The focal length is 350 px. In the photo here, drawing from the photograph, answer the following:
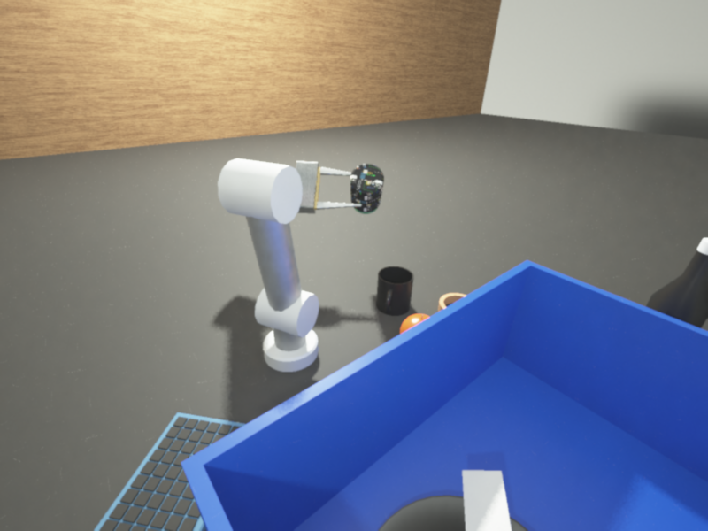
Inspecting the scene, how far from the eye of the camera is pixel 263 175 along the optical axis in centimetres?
47.5

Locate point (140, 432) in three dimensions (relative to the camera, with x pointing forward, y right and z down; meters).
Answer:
(0.563, -0.344, 0.268)

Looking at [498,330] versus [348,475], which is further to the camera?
[498,330]

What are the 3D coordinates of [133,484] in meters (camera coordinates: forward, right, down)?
(0.477, -0.301, 0.298)

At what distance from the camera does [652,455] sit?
1.787 ft

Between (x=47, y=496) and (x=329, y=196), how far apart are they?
1.347m

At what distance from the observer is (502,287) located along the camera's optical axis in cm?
57.5

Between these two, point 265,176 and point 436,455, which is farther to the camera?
point 436,455

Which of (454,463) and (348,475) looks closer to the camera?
(348,475)

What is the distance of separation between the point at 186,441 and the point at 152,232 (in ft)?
3.000

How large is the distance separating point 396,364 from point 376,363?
0.146 ft

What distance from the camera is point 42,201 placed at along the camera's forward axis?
148.0 centimetres

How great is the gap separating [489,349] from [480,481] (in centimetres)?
27.5

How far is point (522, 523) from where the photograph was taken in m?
0.458

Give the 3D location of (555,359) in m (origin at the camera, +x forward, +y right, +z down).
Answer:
(0.638, 0.367, 0.172)

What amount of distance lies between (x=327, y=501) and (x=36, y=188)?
1.971 metres

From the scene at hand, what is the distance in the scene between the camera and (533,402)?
62.8cm

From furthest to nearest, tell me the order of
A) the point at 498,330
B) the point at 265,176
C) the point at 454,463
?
the point at 498,330 > the point at 454,463 > the point at 265,176

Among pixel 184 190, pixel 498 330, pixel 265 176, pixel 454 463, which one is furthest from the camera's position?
pixel 184 190

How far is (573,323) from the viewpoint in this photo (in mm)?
592

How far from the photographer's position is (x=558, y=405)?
0.622 m

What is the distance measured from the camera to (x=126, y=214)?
137.1 cm

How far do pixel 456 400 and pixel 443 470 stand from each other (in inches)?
5.34
